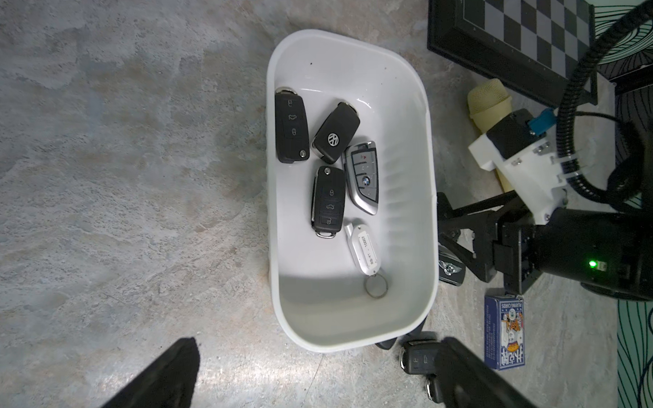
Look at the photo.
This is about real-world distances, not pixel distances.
### Can you estimate how far pixel column 139, row 191 is from pixel column 263, row 307?
Approx. 14.3 cm.

### Estimate the camera's range to pixel column 139, row 191.
Approx. 19.4 cm.

### Find the depth of pixel column 303, row 190.
Approx. 25.4 cm.

### Pixel column 326, row 107 vs pixel column 110, row 157: is the first one farther from the camera?
Yes.

### How far does pixel column 360, row 20 lie from the point of view of this shot?
Approx. 30.2 cm.

